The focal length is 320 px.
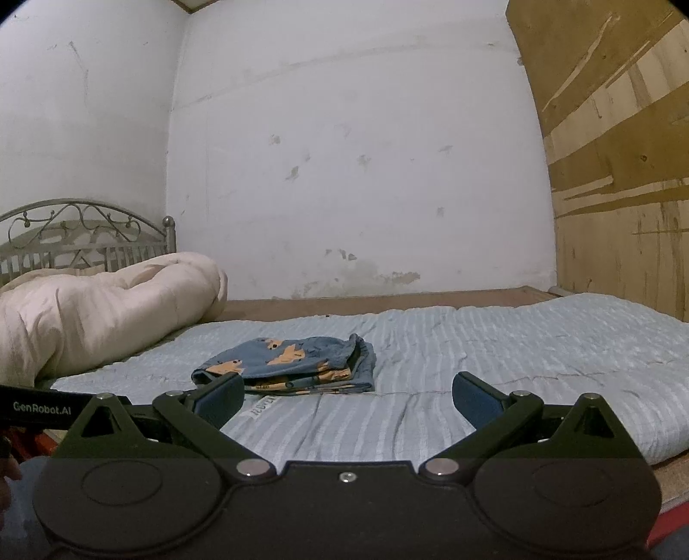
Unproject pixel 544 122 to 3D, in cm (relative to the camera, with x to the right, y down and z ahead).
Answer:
(103.4, -93.9, 129.8)

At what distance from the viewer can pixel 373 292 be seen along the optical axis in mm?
1753

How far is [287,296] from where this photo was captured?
1.87m

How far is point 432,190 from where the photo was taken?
1.60 meters

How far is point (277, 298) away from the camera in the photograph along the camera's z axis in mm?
1882

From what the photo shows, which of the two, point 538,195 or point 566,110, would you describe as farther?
point 538,195

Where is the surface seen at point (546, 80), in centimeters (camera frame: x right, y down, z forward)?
(99.2, -110.9, 112.6)

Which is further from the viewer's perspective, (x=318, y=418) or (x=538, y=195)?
(x=538, y=195)

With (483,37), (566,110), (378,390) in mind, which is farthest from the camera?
(483,37)

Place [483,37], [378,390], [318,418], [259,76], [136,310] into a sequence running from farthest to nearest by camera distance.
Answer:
1. [259,76]
2. [483,37]
3. [136,310]
4. [378,390]
5. [318,418]

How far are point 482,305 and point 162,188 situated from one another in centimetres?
214.2

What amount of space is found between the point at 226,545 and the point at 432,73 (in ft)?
6.68

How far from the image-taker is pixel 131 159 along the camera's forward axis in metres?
1.57

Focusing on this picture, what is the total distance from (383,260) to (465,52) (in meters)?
1.40

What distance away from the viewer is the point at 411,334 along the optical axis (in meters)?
0.63

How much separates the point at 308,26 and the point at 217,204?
1.40 metres

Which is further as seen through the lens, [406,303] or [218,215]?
[218,215]

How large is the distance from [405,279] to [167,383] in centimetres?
140.5

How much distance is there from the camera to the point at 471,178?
60.77 inches

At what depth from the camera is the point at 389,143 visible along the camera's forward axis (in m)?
1.61

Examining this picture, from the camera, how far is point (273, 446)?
26.0 cm

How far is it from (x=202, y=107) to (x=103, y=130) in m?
0.77

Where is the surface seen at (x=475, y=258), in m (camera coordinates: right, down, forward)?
(0.655, -0.211, 1.599)
